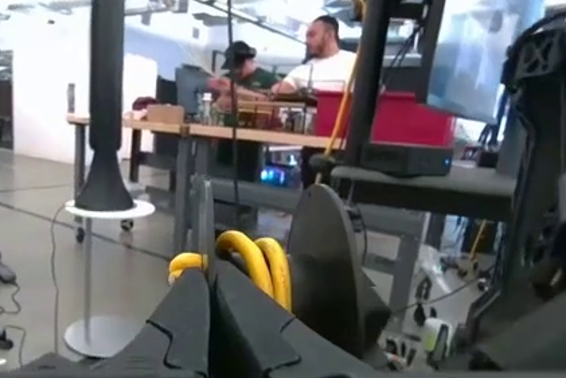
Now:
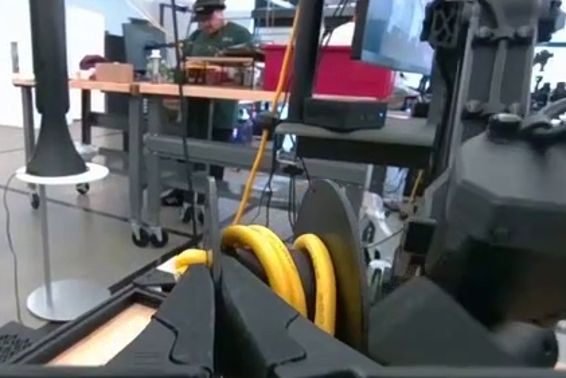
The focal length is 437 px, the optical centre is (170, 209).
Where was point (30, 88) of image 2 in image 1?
[84, 126]
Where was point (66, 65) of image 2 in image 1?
[121, 104]
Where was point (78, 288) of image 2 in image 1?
[117, 325]
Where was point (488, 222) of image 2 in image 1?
moved
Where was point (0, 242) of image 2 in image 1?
[44, 273]
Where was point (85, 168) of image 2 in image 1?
[132, 205]
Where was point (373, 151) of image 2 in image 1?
[435, 199]
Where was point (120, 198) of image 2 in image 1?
[164, 237]
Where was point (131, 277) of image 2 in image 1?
hidden
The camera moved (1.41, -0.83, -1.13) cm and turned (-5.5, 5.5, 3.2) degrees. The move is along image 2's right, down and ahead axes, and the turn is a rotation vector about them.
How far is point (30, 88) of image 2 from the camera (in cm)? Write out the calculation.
Match in image 1: (84, 126)
Lens distortion: small
With the camera's turn undone = (84, 126) rotated by (5.5, -5.5, -3.2) degrees = (31, 85)
Parallax in y = 85 - 88 = -3 px, too small to triangulate
Depth ≈ 302.1 cm
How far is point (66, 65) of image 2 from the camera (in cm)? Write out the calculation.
Match in image 1: (121, 104)
Lens distortion: small
With the camera's turn undone = (121, 104) rotated by (5.5, -5.5, -3.2) degrees = (69, 61)
Parallax in y = 61 - 65 = -4 px, too small to triangulate
Depth ≈ 177.9 cm
